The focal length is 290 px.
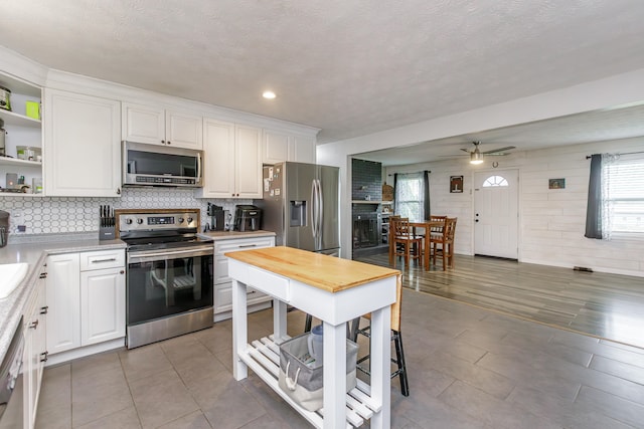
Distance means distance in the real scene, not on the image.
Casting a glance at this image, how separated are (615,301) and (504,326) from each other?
203 cm

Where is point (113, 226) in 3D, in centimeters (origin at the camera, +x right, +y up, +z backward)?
(-207, -12, -285)

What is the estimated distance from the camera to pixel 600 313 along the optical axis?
11.0 ft

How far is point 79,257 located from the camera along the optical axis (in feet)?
7.72

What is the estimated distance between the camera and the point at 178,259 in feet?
9.01

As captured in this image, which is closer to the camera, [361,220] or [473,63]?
[473,63]

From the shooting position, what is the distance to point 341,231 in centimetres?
538

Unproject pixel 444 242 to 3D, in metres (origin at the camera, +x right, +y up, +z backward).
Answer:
(2.37, -0.55, -5.55)

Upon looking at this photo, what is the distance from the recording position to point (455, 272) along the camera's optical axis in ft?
17.5

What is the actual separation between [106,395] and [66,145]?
2113 mm

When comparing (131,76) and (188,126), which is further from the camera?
(188,126)

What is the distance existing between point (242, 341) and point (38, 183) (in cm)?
237

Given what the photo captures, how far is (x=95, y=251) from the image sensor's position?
7.95 ft

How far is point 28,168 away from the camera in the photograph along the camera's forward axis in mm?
2607

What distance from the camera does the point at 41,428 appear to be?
5.39 feet

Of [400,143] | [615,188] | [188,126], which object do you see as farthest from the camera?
[615,188]

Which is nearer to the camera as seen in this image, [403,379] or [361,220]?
[403,379]

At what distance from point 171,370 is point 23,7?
257cm

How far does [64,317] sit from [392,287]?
259 cm

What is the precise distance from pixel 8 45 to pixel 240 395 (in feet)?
9.98

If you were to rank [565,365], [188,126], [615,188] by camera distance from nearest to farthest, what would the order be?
[565,365] < [188,126] < [615,188]

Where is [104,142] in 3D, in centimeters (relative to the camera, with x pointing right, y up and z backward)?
(-207, 69, -273)

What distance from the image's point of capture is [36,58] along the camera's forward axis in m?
2.29
